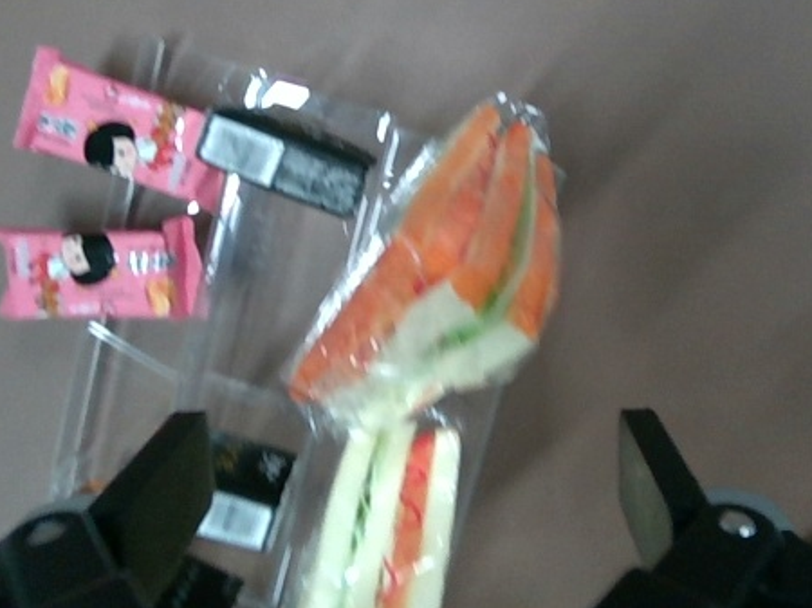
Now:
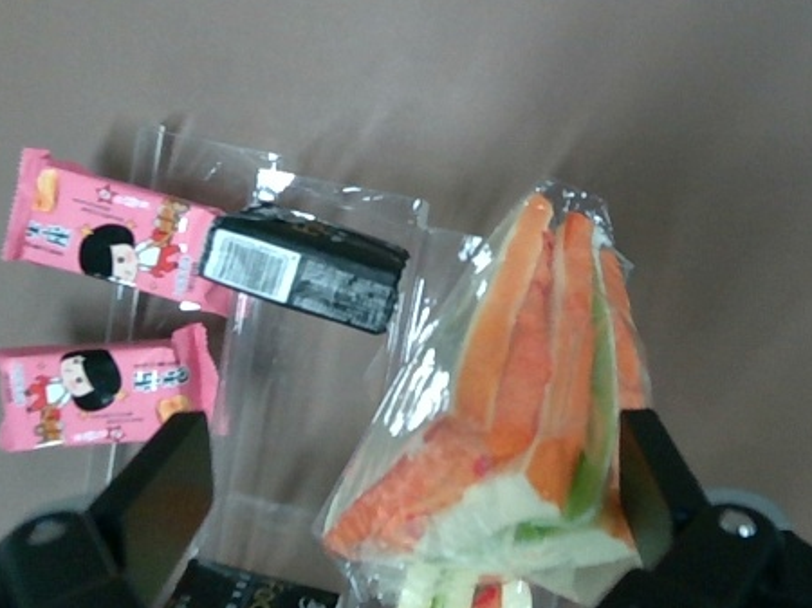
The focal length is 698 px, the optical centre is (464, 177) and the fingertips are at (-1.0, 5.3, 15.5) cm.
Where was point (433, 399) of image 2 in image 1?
[385, 240]
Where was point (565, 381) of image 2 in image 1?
[491, 232]
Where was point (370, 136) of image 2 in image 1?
[352, 64]
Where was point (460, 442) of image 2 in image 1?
[403, 261]
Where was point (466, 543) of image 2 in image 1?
[403, 360]
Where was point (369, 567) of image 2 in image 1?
[326, 406]
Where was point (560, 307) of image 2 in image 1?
[495, 184]
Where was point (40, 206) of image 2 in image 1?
[51, 100]
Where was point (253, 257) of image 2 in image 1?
[243, 144]
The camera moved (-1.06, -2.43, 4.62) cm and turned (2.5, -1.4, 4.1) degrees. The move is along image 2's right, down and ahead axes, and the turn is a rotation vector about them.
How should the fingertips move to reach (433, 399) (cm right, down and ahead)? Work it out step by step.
Match in image 1: (385, 240)
Lens distortion: small
With the camera's turn undone = (385, 240) rotated by (-2.5, 1.4, -4.1) degrees = (408, 276)
Shift in y = 276 − 399 = -123 px
Pixels from centre = 276 − 177 = 99 px
Depth = (focal length × move down − pixels from centre × move ahead) / shift = (698 × (-2.43) − 99 × 4.62) / (-123) = (-1696.14 − 457.38) / (-123) = -2153.52 / (-123) = 17.5 cm
Right of the camera = (x − centre x) × depth / focal length = (433 − 464) × 17.5 / 698 = -0.8 cm
Down from the camera = (y − centre y) × depth / focal length = (399 − 177) × 17.5 / 698 = 5.6 cm
From the fingertips = (right, down, depth) − fingertips = (-0.8, 5.6, 17.5) − (-1.0, 5.3, 15.5) = (0.2, 0.3, 2.0) cm
Would closing now pinch that exact spot? no
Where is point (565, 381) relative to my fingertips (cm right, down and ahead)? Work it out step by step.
Match in image 1: (491, 232)
Lens distortion: small
With the camera's turn undone = (491, 232) rotated by (-2.5, 1.4, -4.1) degrees = (513, 260)
Shift in y = 260 − 381 = -121 px
Pixels from centre = 260 − 177 = 83 px
Depth = (focal length × move down − pixels from centre × move ahead) / shift = (698 × (-2.43) − 83 × 4.62) / (-121) = (-1696.14 − 383.46) / (-121) = -2079.6 / (-121) = 17.2 cm
Right of the camera = (x − centre x) × depth / focal length = (565 − 464) × 17.2 / 698 = 2.5 cm
Down from the camera = (y − centre y) × depth / focal length = (381 − 177) × 17.2 / 698 = 5.0 cm
From the fingertips = (right, down, depth) − fingertips = (2.5, 5.0, 17.2) − (-1.0, 5.3, 15.5) = (3.5, -0.3, 1.7) cm
Would closing now pinch that exact spot? no
